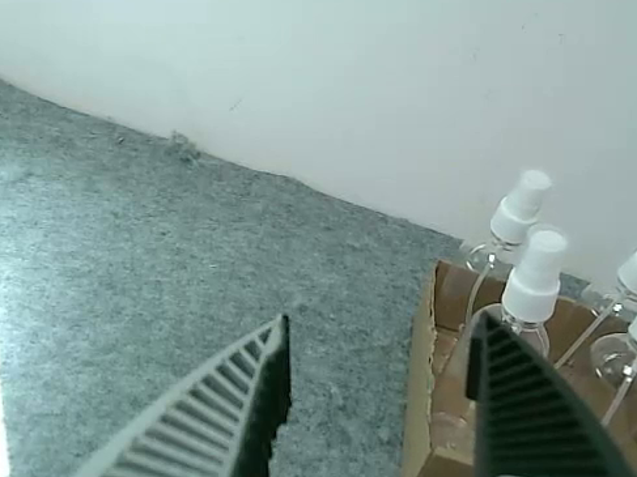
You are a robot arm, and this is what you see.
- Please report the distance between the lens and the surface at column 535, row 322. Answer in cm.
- 28.1 cm
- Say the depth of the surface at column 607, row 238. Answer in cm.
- 53.8 cm
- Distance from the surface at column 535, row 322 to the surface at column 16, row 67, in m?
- 0.572 m
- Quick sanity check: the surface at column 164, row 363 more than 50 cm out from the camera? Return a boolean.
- false
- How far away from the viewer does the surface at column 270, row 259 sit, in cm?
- 44.7 cm
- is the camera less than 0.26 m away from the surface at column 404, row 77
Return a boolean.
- false
